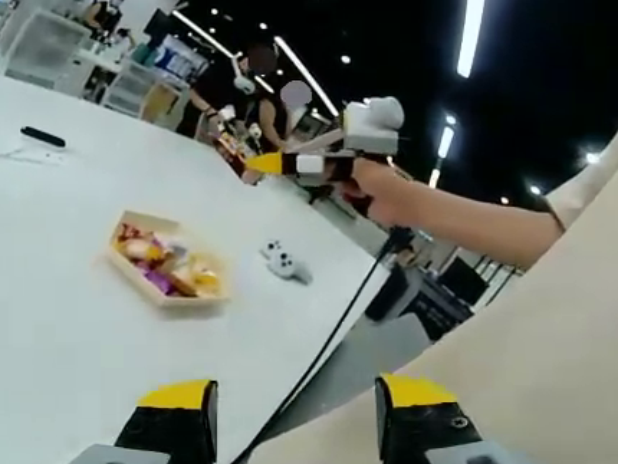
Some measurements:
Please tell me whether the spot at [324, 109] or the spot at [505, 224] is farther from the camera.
The spot at [324, 109] is deeper.
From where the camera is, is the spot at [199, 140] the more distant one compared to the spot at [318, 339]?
Yep
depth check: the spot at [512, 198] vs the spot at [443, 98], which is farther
The spot at [512, 198] sits farther back.
